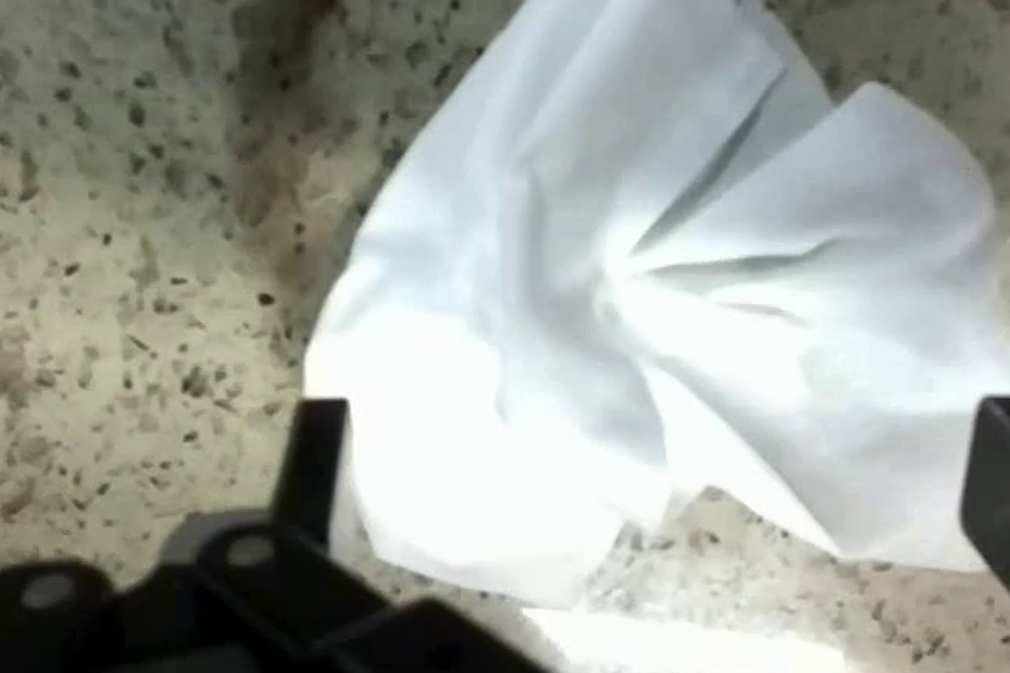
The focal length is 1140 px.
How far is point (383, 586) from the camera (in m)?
0.215
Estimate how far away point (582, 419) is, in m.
0.189
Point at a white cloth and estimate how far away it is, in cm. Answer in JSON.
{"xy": [666, 307], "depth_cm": 19.2}
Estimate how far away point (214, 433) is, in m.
0.211
